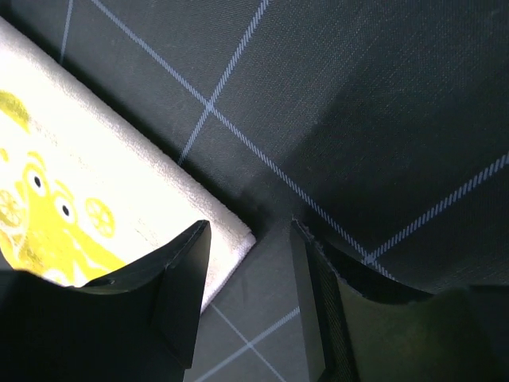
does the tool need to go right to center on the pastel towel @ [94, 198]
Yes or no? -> No.
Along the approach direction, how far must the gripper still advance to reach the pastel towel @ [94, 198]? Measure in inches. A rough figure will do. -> Close to 2 inches.
